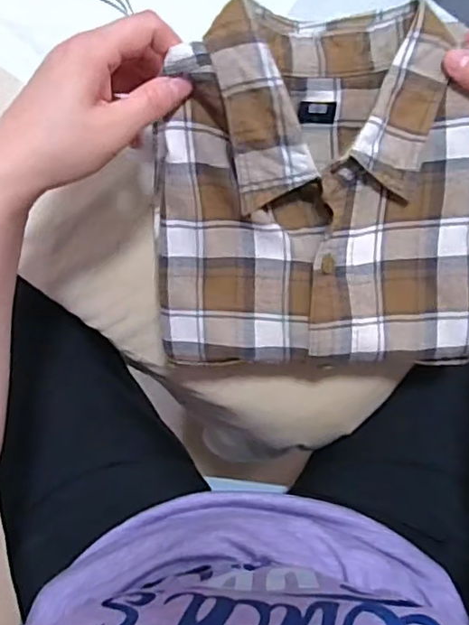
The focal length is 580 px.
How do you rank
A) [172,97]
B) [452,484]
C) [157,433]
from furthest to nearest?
[157,433], [452,484], [172,97]

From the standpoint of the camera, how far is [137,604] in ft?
0.881

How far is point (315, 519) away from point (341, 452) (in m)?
0.097

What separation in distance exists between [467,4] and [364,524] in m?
0.419

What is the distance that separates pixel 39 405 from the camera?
516 mm

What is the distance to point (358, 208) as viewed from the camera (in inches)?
16.69

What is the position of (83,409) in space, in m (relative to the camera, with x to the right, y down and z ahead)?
(-0.140, 0.091, 0.526)

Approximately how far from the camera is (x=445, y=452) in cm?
49.4

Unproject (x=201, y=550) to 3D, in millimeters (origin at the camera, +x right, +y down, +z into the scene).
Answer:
(-25, 180, 427)

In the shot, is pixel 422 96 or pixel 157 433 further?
pixel 157 433

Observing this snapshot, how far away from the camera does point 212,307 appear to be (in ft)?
1.412

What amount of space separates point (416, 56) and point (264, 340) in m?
0.220

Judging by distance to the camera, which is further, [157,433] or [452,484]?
[157,433]

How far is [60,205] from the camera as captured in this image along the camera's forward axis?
1.583 feet

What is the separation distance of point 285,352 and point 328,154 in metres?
0.148

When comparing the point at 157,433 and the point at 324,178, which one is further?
the point at 157,433

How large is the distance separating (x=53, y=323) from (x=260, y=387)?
19.5 centimetres

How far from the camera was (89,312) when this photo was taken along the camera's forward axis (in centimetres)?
51.0

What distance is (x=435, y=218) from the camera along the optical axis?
42.0 centimetres

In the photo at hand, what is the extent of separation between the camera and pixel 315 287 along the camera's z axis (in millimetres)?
418

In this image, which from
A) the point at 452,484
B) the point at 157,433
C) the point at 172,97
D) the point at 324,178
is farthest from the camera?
the point at 157,433

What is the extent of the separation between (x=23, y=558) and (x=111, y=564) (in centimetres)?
10.8

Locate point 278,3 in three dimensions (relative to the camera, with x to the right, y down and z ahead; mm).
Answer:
(33, -239, 466)
